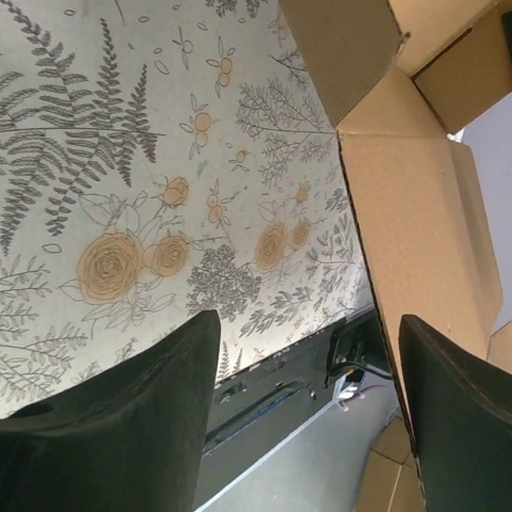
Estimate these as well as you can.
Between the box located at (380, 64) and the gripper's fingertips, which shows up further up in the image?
The box located at (380, 64) is further up in the image.
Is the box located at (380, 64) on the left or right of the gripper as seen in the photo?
Right, judging by the image.
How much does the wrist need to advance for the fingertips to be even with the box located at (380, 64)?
The box located at (380, 64): 4.1 centimetres.
